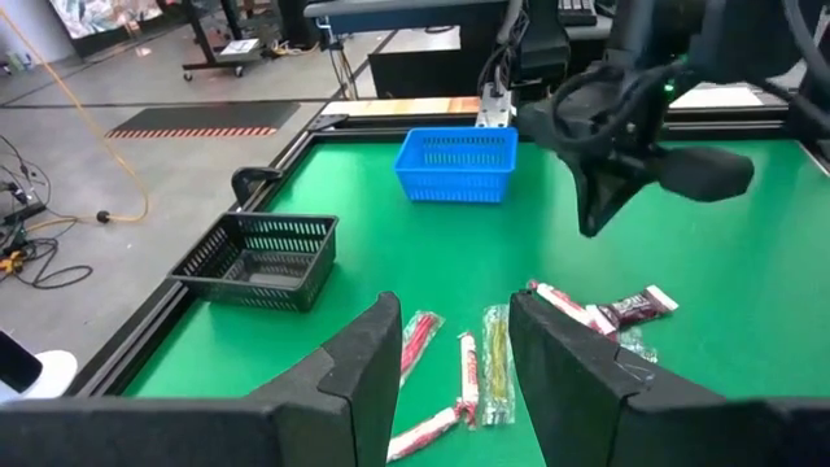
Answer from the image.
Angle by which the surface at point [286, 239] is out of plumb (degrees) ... 12
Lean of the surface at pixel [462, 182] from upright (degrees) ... 7
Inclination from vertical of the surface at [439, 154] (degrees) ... 20
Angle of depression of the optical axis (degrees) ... 40
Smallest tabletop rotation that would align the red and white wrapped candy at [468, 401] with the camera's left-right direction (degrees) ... 86
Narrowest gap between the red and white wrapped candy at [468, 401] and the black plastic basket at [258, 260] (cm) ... 15.2
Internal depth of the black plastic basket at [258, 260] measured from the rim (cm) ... 4.8
